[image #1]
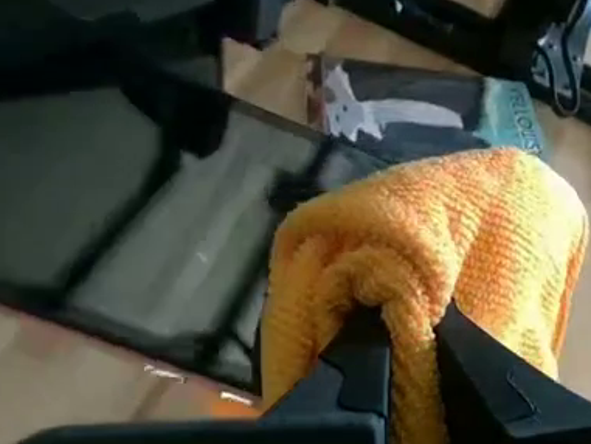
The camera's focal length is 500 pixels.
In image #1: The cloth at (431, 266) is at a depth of 86 millimeters.
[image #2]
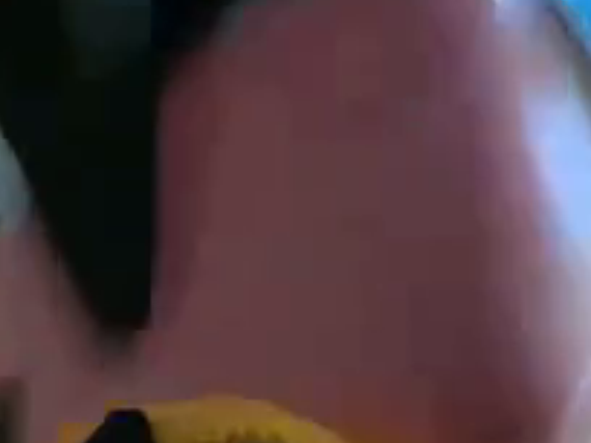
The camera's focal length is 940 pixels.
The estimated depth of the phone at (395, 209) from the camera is 127 millimeters.
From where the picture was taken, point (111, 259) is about 138 millimeters away.
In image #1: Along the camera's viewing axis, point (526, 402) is 58 millimeters out.
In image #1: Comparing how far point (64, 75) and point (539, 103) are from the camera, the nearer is point (64, 75).
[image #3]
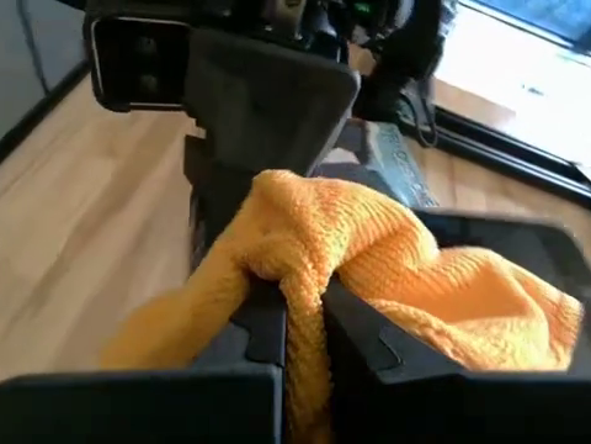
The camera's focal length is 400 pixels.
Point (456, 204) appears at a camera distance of 498 millimeters.
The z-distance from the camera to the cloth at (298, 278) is 85 millimeters.
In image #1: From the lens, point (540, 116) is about 485 millimeters away.
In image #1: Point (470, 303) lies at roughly 100 millimeters from the camera.
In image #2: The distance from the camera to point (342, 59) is 136 millimeters.
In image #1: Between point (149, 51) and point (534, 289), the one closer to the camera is point (534, 289).
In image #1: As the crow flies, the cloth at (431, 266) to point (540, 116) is 475 millimeters.
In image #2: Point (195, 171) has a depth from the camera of 141 millimeters.
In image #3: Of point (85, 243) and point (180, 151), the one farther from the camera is point (180, 151).
